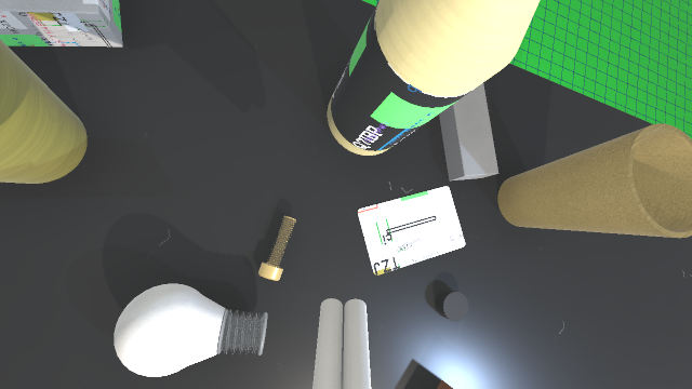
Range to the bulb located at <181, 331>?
17.1 cm
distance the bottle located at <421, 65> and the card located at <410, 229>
15.4 cm
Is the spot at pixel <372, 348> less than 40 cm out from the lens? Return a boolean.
true
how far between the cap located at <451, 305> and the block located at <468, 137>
13.5 cm
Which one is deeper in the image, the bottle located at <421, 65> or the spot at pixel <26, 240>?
the spot at pixel <26, 240>
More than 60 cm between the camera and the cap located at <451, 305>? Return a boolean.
false
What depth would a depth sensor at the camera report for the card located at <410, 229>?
26.2 cm
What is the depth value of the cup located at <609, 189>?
18.7 cm
